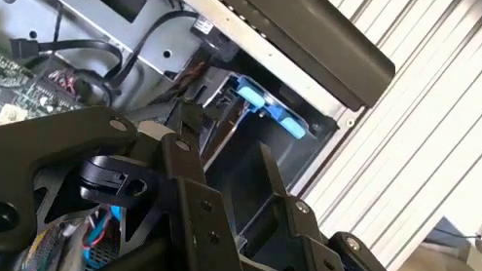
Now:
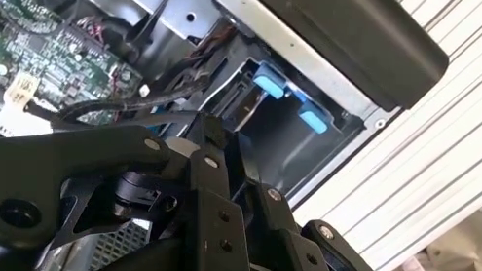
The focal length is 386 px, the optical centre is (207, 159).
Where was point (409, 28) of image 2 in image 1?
[361, 39]
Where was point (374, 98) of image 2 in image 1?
[342, 100]
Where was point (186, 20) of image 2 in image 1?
[163, 57]
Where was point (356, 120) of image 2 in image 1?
[329, 124]
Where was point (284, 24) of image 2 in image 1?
[262, 37]
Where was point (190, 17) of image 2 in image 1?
[166, 53]
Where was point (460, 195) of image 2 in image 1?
[412, 219]
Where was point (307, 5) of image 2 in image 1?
[279, 20]
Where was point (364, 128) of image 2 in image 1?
[337, 128]
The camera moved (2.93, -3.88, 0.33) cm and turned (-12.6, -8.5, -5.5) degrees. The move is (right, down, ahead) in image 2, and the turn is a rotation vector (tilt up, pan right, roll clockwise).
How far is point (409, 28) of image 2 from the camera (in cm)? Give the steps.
Same point in image 1: (361, 39)
Lens distortion: small
With the camera's turn undone = (361, 39) rotated by (12.6, 8.5, 5.5) degrees = (470, -56)
Disparity in y = -56 - 28 = -84 px
Pixels from centre = -56 - 159 = -215 px
Depth = (focal length · move down - pixels from centre · move ahead) / disparity = (386 · (-3.88) - (-215) · 0.33) / (-84) = (-1497.68 - (-70.95)) / (-84) = -1426.73 / (-84) = 17.0 cm
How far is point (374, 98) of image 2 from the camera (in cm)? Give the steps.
Same point in image 1: (342, 100)
Lens distortion: small
With the camera's turn undone = (342, 100) rotated by (12.6, 8.5, 5.5) degrees = (431, 19)
Disparity in y = 19 - 98 = -79 px
Pixels from centre = 19 - 159 = -140 px
Depth = (focal length · move down - pixels from centre · move ahead) / disparity = (386 · (-3.88) - (-140) · 0.33) / (-79) = (-1497.68 - (-46.2)) / (-79) = -1451.48 / (-79) = 18.4 cm
